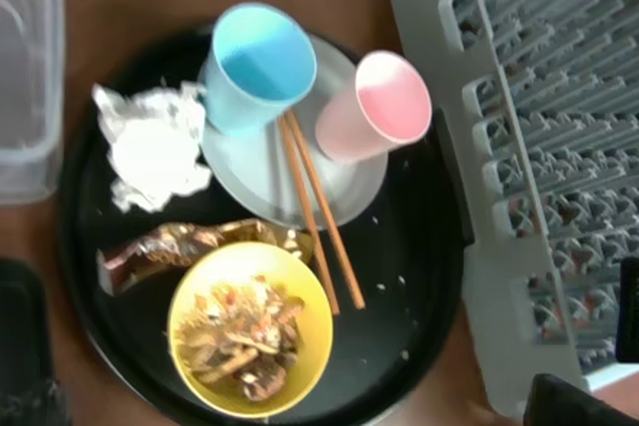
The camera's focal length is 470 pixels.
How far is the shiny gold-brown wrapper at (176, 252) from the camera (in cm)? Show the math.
Actual size ≈ 14.8 cm
Edge pixels: (99, 266), (298, 232)
Size in the image = √((298 − 99)² + (266 − 232)²) = 202 px
Depth = focal length × actual size / size in the image = 470 × 14.8 / 202 = 34.4 cm
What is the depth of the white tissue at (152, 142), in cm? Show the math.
Actual size ≈ 8.8 cm
Edge pixels: (148, 91), (159, 209)
Size in the image = √((159 − 148)² + (209 − 91)²) = 119 px
Depth = focal length × actual size / size in the image = 470 × 8.8 / 119 = 34.8 cm
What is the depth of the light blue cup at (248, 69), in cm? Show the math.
Actual size ≈ 8.0 cm
Edge pixels: (206, 69), (315, 69)
Size in the image = 315 − 206 = 109 px
Depth = focal length × actual size / size in the image = 470 × 8.0 / 109 = 34.5 cm
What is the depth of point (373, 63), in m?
0.373
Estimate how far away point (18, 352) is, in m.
0.300
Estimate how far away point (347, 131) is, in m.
0.386
